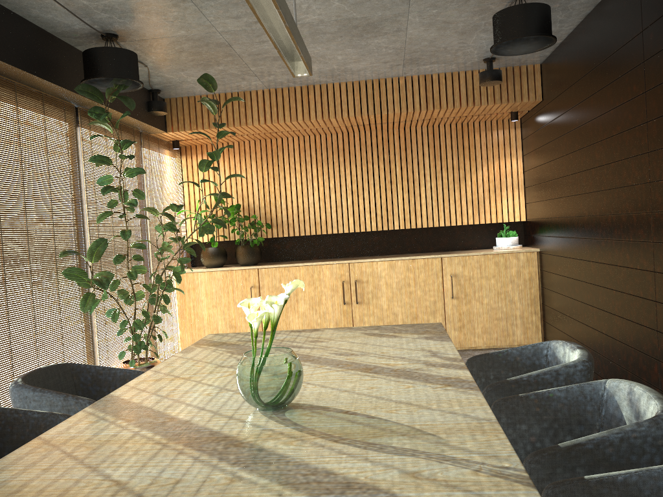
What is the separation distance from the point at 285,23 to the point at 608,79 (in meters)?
3.03

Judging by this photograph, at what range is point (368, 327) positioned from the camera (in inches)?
172

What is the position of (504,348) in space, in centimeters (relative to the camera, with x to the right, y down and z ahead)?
(226, 130, 748)

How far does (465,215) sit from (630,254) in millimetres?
3533

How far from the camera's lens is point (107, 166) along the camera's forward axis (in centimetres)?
621

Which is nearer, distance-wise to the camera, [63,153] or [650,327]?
[650,327]

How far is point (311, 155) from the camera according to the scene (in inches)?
325

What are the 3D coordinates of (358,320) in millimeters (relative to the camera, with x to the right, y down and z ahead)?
(359, 956, 7670)

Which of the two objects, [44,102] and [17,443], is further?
[44,102]

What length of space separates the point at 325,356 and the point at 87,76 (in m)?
3.22

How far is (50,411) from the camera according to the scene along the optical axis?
10.5ft

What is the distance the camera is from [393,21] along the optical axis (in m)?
5.08

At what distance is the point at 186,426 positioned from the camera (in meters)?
2.32

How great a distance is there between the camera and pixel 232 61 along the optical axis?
19.4 ft

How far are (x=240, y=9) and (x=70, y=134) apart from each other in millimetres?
2147

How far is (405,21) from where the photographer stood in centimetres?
511

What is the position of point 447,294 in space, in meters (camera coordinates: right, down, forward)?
(1.53, 0.60, 7.55)

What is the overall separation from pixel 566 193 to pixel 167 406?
16.4 feet

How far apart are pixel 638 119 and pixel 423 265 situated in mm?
3614

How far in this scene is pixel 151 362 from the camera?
6.01m

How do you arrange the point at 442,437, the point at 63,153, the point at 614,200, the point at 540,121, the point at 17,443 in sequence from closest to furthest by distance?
the point at 442,437 < the point at 17,443 < the point at 614,200 < the point at 63,153 < the point at 540,121

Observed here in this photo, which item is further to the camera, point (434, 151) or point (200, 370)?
point (434, 151)

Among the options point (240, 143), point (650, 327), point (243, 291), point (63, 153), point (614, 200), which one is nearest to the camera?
point (650, 327)
